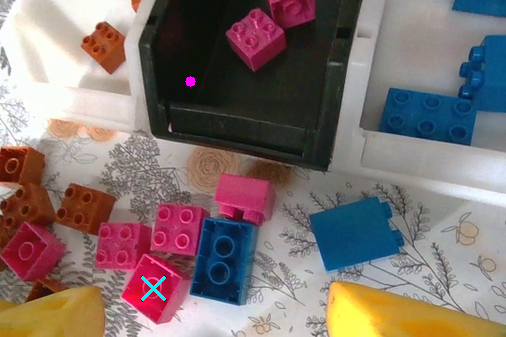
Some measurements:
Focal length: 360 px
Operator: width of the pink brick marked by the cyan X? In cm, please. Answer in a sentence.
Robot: The pink brick marked by the cyan X has a width of 3.6cm.
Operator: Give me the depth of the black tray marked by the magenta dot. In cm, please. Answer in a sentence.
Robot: The black tray marked by the magenta dot has a depth from the camera of 26.6cm.
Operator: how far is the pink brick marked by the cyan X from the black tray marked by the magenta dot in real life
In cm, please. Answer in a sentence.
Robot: A string stretched from the black tray marked by the magenta dot to the pink brick marked by the cyan X would measure 14.5cm.
